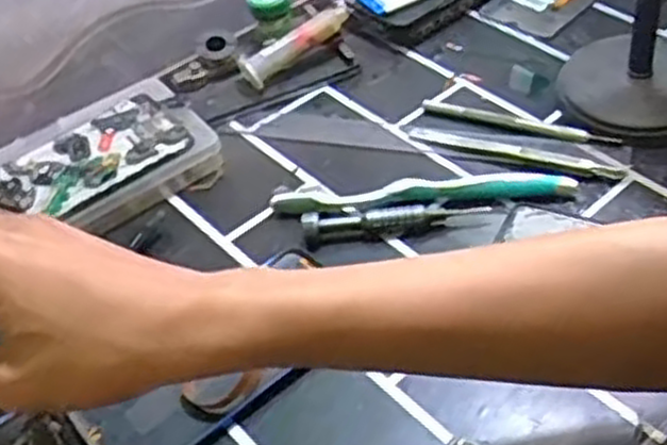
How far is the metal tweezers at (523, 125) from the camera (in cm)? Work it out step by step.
Edge pixels: (422, 105), (621, 144)
Actual size parallel to the image plane ≈ 13.7 cm
Size in pixels = √((621 − 422)² + (144 − 105)²) = 203 px
Focal length ≈ 840 px
Depth = focal length × actual size / size in pixels = 840 × 13.7 / 203 = 56.7 cm
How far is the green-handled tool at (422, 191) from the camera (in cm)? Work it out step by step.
Edge pixels: (270, 201), (578, 182)
Actual size parallel to the image plane ≈ 19.1 cm
Size in pixels = √((578 − 270)² + (201 − 182)²) = 309 px
Depth = focal length × actual size / size in pixels = 840 × 19.1 / 309 = 51.9 cm
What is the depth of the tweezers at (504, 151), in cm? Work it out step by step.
Edge pixels: (407, 131), (624, 176)
Actual size parallel to the image plane ≈ 14.6 cm
Size in pixels = √((624 − 407)² + (176 − 131)²) = 222 px
Depth = focal length × actual size / size in pixels = 840 × 14.6 / 222 = 55.2 cm
